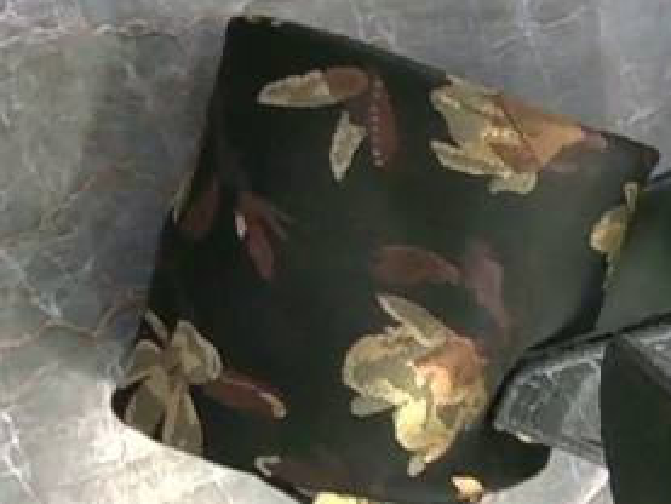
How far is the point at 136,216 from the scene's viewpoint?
21.3 cm

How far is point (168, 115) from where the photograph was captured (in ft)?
0.700

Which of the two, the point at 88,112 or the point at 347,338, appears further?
the point at 88,112

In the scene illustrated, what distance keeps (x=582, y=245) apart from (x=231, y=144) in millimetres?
61

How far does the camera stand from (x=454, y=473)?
0.184 m

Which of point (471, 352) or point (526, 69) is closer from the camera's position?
point (471, 352)

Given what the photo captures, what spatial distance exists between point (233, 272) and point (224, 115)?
27mm

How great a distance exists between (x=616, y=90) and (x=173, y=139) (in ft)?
0.397

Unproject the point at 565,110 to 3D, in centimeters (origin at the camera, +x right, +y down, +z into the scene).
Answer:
(5.7, -3.6, 26.3)

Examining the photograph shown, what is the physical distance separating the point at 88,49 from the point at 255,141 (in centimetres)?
5.2

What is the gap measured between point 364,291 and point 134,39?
0.076 meters

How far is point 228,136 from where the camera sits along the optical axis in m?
0.176

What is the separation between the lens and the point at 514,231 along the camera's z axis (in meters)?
0.170

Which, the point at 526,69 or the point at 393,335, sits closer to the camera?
the point at 393,335

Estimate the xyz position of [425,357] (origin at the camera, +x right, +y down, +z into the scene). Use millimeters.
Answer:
(15, 17, 175)

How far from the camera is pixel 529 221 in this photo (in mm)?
170

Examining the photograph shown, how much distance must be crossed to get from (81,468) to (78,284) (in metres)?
0.038

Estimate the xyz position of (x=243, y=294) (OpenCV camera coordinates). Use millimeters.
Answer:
(-16, 7, 176)

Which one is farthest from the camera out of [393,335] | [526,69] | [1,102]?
[526,69]

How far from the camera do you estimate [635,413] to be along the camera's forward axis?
0.133 metres

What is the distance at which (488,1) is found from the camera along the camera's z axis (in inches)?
9.77

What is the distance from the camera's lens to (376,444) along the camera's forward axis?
17.8 centimetres

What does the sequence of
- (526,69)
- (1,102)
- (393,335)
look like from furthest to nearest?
(526,69) > (1,102) > (393,335)
